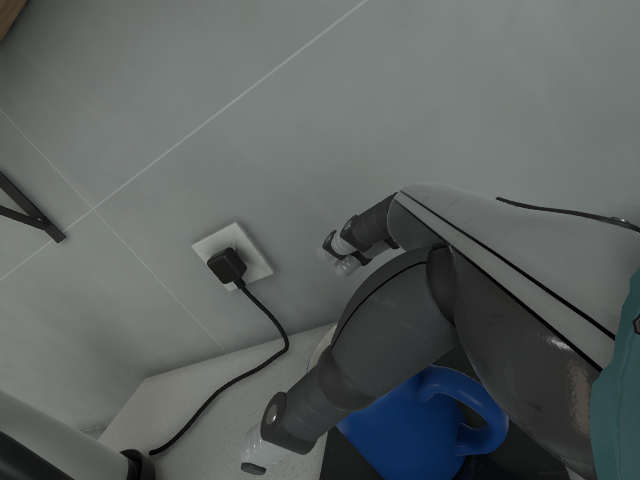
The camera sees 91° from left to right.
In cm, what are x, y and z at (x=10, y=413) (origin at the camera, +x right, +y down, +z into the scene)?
(-30.0, 16.8, 30.4)

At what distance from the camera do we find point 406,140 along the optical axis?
11.86 inches

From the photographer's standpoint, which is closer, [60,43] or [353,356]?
[353,356]

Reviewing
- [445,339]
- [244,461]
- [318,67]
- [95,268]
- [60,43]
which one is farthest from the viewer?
[95,268]

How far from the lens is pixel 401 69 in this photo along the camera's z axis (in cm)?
27.3

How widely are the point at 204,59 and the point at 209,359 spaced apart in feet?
1.518

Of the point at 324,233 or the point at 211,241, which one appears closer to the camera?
the point at 324,233

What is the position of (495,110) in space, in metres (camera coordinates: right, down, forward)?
(0.153, -0.113, 0.274)

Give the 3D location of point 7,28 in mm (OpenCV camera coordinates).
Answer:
(-321, -217, 322)

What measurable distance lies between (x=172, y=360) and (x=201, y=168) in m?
0.397

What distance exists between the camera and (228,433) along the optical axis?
1.224ft

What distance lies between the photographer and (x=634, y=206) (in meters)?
0.289

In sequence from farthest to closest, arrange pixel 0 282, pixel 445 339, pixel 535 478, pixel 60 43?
pixel 0 282 > pixel 60 43 > pixel 535 478 > pixel 445 339

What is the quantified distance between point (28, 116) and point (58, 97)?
0.059m

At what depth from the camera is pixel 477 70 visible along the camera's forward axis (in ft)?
0.859

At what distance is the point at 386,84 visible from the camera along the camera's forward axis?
0.922 ft

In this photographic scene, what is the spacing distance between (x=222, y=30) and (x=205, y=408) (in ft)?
1.503

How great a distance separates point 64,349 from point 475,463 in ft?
2.514

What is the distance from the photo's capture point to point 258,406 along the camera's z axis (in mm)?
383

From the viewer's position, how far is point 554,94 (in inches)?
10.20

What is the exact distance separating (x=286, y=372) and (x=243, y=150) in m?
0.280

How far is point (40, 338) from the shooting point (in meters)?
0.639

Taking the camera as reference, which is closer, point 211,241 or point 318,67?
point 318,67
